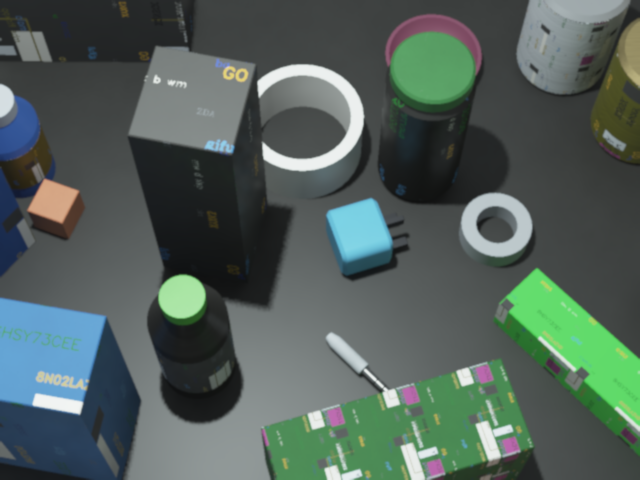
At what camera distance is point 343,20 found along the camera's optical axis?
41.64 inches

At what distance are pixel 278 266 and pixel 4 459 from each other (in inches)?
9.77

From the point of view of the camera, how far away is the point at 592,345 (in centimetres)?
89.5

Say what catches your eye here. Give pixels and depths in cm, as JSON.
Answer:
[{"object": "plug", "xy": [362, 236], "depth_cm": 93.1}, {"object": "box", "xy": [201, 161], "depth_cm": 78.5}]

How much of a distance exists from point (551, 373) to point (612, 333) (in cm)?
5.9

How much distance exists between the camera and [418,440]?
31.98 inches

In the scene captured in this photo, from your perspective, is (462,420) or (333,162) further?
(333,162)

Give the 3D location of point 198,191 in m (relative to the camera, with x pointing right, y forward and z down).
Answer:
(-0.081, 0.825, -0.032)

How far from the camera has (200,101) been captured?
2.573ft

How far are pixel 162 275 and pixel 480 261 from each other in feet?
0.807

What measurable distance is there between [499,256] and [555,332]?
7.9 centimetres

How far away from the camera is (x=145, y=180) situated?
0.827m

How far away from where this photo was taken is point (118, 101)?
1023 millimetres

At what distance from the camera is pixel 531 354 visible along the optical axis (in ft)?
3.041

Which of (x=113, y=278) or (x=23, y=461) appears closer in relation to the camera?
(x=23, y=461)

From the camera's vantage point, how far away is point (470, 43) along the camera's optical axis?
3.390ft

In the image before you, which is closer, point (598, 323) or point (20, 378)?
point (20, 378)

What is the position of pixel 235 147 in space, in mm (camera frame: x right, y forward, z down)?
(-53, 777, -58)
